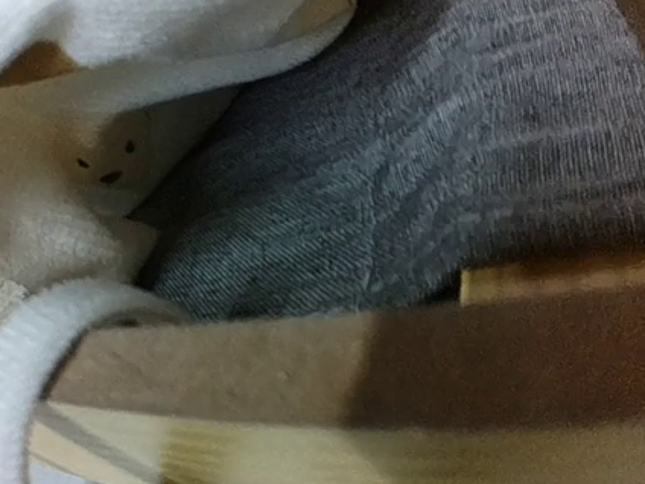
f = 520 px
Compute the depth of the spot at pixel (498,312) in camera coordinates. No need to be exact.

Around 4 centimeters.

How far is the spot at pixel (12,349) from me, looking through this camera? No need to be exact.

Around 6 centimeters.

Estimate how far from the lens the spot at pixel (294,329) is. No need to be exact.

Around 5 centimeters.

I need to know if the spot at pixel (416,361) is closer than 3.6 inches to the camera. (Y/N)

Y.

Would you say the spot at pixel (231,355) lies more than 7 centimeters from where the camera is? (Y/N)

N.

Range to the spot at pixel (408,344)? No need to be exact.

Around 4 centimeters.

